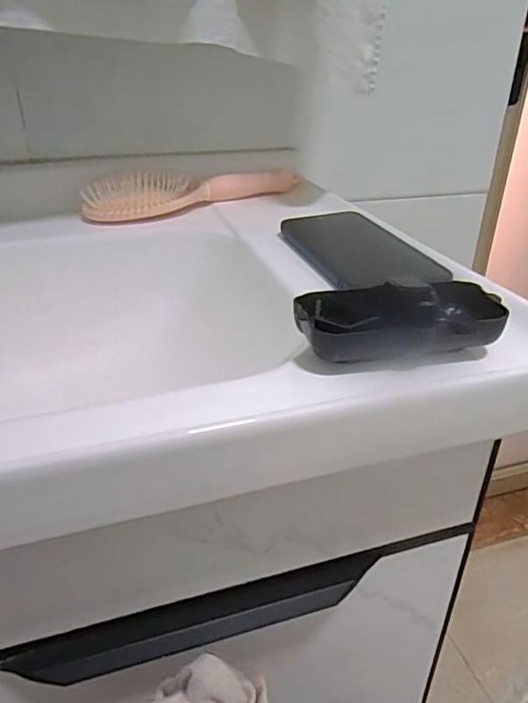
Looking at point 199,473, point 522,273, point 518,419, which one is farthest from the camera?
point 522,273

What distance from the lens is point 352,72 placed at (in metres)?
0.452

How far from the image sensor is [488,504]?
1214mm

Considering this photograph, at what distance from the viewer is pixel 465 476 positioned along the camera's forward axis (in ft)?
1.082

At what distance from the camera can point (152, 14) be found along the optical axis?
426mm

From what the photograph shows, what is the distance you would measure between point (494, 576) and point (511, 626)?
9.7 centimetres

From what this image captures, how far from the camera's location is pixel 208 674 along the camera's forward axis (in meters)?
0.257

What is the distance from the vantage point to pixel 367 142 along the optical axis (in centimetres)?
65.5

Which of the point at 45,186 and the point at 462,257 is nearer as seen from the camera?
the point at 45,186

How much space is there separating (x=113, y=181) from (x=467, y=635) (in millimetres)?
965

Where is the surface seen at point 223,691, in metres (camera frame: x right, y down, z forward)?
(-0.019, 0.162, 0.252)

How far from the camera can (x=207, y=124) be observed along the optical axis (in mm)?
663

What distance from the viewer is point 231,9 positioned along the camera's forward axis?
1.381 ft

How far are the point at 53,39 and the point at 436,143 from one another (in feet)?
1.492

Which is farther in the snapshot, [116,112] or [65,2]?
[116,112]

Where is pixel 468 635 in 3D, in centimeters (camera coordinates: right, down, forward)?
(37.3, 51.7, 96.6)

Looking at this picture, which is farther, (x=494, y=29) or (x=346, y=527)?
(x=494, y=29)

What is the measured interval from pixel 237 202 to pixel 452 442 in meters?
0.406

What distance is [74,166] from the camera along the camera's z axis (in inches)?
23.81

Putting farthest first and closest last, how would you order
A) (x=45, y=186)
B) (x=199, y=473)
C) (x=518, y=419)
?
(x=45, y=186), (x=518, y=419), (x=199, y=473)

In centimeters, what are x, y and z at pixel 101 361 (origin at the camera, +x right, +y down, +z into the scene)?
(-16.4, 1.0, 53.4)

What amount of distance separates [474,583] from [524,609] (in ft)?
0.308

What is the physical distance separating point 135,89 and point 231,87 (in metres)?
0.117
